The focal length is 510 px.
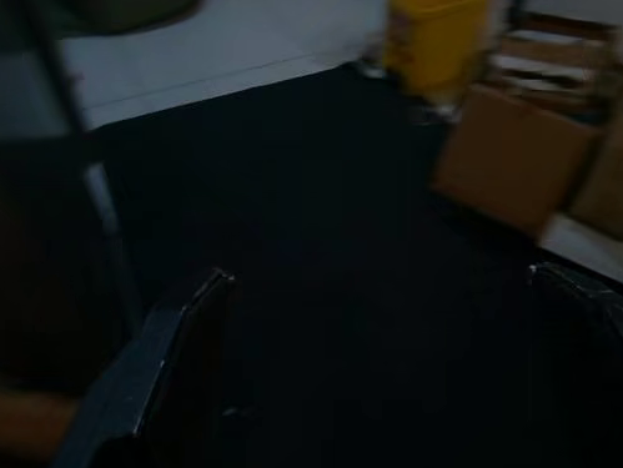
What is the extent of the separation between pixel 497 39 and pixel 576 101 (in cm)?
19.7

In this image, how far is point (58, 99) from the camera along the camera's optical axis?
3.347ft

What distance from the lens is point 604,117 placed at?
87.9 cm

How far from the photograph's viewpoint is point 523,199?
38.20 inches

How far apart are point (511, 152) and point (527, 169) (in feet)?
0.144

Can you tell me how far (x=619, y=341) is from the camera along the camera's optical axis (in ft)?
0.245

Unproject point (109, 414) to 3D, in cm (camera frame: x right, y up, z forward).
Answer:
(-2.6, -2.4, 6.9)

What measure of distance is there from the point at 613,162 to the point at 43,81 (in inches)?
40.43

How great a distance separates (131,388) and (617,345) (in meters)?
0.071

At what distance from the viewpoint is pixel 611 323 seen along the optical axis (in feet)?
0.259

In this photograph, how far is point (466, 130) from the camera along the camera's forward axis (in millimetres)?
985

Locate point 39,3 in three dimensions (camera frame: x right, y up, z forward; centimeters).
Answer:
(-51.5, 43.9, 98.5)

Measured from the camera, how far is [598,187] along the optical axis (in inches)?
34.89

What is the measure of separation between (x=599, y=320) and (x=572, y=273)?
0.025 m

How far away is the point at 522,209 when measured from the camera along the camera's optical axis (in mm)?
979

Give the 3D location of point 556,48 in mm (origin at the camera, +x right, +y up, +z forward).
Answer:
(448, 341, 890)

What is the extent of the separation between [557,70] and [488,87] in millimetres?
123

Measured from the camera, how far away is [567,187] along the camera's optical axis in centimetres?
92.6
